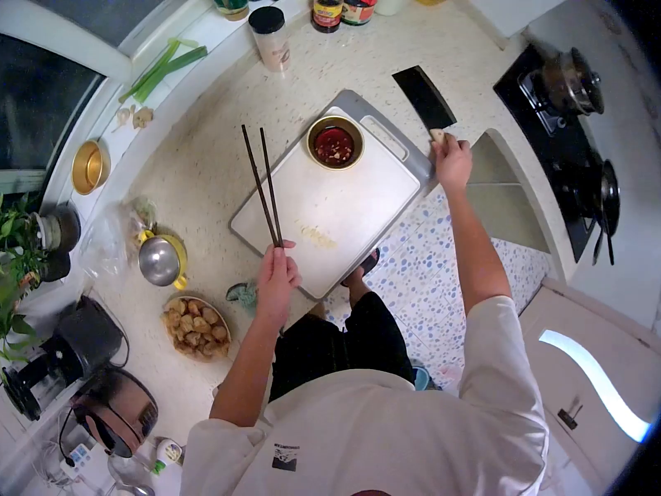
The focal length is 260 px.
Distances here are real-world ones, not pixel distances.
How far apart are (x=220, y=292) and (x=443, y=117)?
27.78 inches

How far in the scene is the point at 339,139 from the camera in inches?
20.60

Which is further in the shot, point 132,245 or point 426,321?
point 426,321

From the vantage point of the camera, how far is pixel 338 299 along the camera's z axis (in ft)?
4.801

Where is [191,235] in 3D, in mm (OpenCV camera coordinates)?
(-336, -29, 555)

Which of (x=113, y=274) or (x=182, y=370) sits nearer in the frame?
(x=113, y=274)

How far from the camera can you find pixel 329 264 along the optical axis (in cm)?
57.9

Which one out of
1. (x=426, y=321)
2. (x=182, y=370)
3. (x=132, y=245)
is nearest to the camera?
(x=132, y=245)

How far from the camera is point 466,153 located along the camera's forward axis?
0.477 m

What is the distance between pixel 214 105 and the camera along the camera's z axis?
489 millimetres

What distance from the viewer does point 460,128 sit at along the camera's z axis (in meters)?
0.558

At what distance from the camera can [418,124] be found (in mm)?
539

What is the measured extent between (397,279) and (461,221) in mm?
1035

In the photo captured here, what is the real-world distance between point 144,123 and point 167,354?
0.651 m

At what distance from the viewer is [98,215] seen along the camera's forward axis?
16.51 inches

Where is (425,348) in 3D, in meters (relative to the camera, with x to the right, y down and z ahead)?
(0.655, 0.675, 1.556)

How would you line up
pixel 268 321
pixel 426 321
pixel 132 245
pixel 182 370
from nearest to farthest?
pixel 268 321, pixel 132 245, pixel 182 370, pixel 426 321

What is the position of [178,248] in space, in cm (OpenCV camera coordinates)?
(-34.7, 0.3, 51.2)

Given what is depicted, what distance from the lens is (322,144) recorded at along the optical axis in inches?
20.50

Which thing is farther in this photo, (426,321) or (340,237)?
(426,321)

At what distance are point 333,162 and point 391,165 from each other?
13.7 centimetres

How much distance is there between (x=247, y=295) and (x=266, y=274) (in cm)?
16.0

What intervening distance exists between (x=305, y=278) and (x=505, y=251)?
4.829 ft
